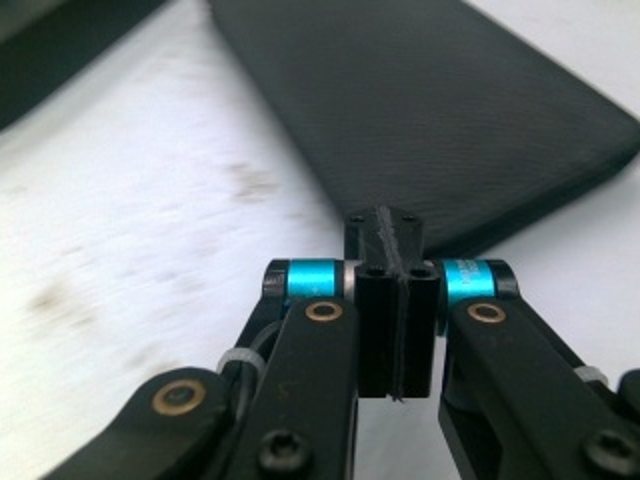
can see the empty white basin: false
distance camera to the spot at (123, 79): 20.8 cm
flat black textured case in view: true
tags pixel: no tags in this image
